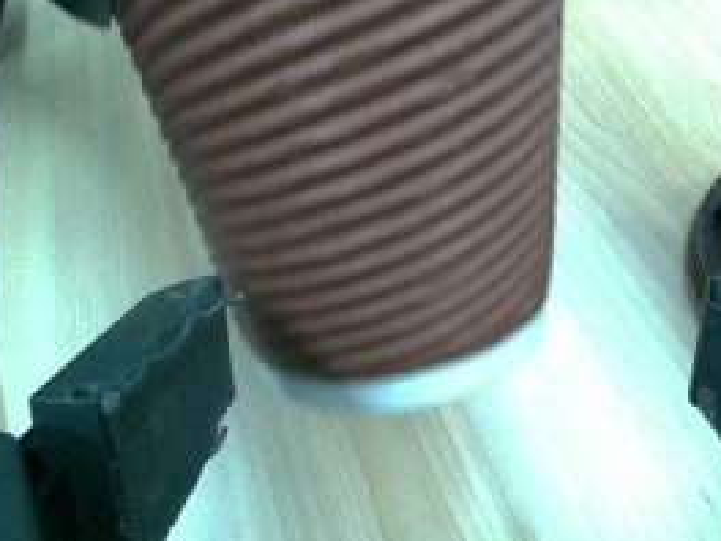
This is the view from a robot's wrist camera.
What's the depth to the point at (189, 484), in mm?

Close to 82 millimetres.

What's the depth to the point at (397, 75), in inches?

Close to 3.3 inches.

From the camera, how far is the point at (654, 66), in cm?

Close to 25.3 centimetres.

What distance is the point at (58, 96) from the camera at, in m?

I'd say 0.302 metres.

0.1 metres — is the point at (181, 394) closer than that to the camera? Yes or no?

yes

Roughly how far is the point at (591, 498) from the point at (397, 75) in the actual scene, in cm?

Roughly 13.9 centimetres.

